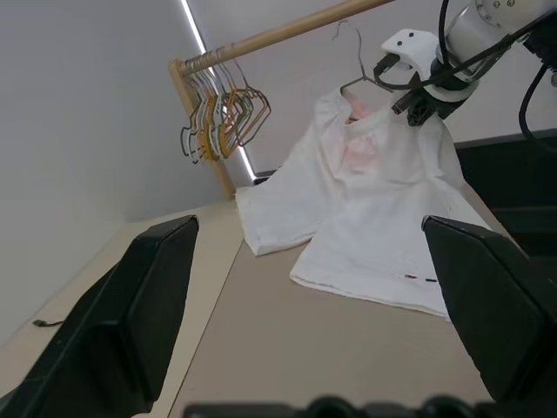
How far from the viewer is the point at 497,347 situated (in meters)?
0.071

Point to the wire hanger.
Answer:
[363, 76]

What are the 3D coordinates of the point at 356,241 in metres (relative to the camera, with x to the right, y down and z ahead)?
(0.110, 0.044, 0.484)

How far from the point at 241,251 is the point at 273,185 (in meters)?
0.137

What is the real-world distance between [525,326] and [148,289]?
0.235 feet

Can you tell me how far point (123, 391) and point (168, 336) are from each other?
1.4 cm

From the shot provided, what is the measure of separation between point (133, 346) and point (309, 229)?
1.632ft

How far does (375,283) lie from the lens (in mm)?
404

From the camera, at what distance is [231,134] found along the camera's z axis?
2.256 ft

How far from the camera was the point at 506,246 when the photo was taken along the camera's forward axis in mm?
75

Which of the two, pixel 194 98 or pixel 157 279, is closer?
pixel 157 279

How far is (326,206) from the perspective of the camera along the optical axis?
0.566 m

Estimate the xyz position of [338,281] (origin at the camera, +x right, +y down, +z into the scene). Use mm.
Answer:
(76, 89, 427)

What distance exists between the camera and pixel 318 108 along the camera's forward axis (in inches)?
22.71

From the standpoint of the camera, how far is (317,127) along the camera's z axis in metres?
0.569

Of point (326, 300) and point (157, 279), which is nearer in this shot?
point (157, 279)

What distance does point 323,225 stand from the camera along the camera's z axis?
1.795ft
